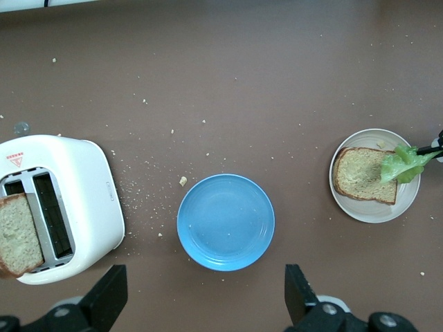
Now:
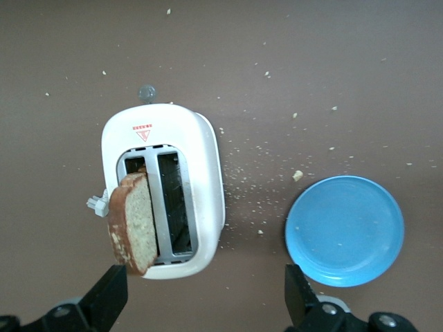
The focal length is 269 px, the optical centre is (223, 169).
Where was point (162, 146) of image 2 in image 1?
[35, 169]
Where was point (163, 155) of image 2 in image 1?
[39, 177]
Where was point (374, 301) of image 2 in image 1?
[268, 279]
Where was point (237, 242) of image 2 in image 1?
[142, 247]
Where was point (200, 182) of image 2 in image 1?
[70, 194]
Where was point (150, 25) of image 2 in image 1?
[40, 73]
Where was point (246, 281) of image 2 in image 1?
[155, 281]
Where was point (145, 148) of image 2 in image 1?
[20, 172]
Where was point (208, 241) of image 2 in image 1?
[84, 242]
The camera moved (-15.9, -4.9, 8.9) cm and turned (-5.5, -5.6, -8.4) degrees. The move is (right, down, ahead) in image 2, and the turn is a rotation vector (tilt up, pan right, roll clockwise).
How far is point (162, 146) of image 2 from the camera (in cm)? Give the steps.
In image 1: (35, 169)
Lens distortion: small
With the camera's turn undone = (35, 169) rotated by (5.5, 5.6, 8.4) degrees = (74, 120)
Shift in x = 74 - 162 = -88 px
Pixels from centre = 74 - 223 = -149 px
Depth = (focal length * move right - pixels from centre * move ahead) / shift = (269 * (-15.9) - (-149) * 8.9) / (-88) = (-4277.1 - (-1326.1)) / (-88) = -2951 / (-88) = 33.5 cm
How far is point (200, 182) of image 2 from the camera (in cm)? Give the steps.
In image 1: (70, 194)
Lens distortion: small
With the camera's turn undone = (70, 194) rotated by (5.5, 5.6, 8.4) degrees = (103, 148)
Shift in x = 103 - 200 = -97 px
Pixels from centre = 103 - 223 = -120 px
Depth = (focal length * move right - pixels from centre * move ahead) / shift = (269 * (-15.9) - (-120) * 8.9) / (-97) = (-4277.1 - (-1068)) / (-97) = -3209.1 / (-97) = 33.1 cm
